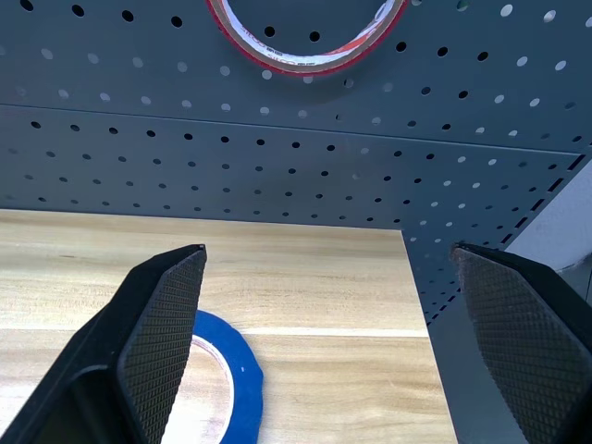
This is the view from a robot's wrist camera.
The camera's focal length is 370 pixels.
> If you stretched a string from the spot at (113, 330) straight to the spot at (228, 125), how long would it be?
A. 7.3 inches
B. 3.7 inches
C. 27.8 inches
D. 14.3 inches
A. 7.3 inches
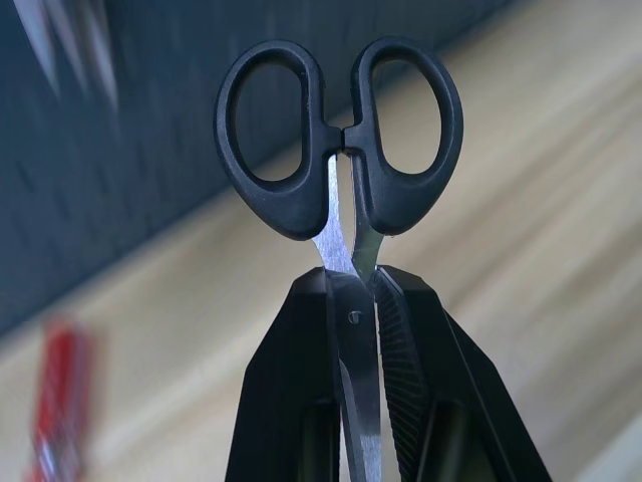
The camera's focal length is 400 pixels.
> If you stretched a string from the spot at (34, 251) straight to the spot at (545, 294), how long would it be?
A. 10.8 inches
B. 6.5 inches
A. 10.8 inches
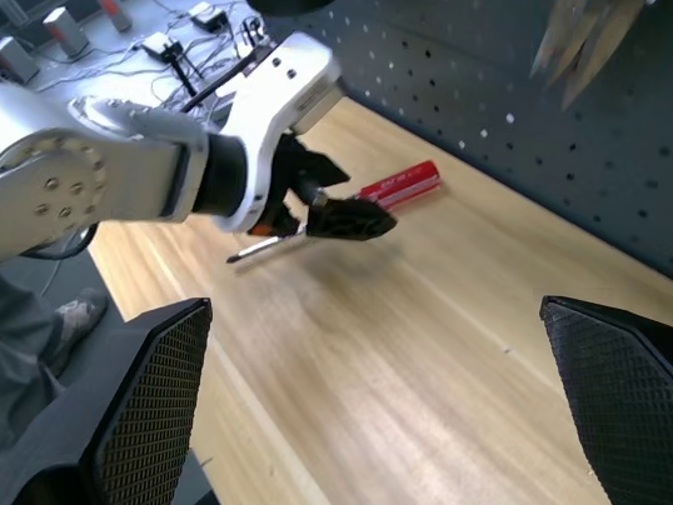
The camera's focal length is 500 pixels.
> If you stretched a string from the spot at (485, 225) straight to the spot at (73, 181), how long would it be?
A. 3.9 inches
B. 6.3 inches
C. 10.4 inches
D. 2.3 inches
C. 10.4 inches
